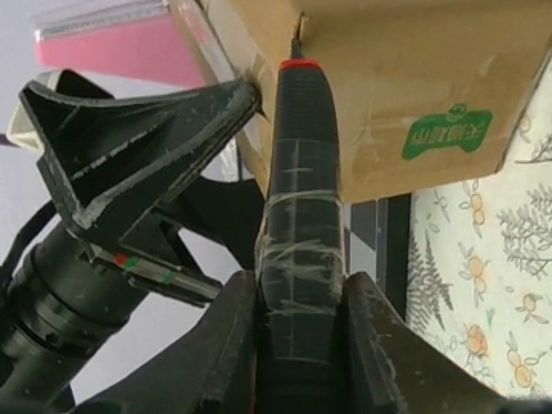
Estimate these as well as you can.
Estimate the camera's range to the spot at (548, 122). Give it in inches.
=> 11.1 inches
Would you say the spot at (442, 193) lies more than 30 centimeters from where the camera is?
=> yes
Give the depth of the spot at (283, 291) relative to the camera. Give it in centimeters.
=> 12.9 centimeters
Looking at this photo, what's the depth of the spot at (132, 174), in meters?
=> 0.275 meters
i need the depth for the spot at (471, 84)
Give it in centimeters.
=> 26.6 centimeters
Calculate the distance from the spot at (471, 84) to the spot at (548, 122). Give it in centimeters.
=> 4.3 centimeters
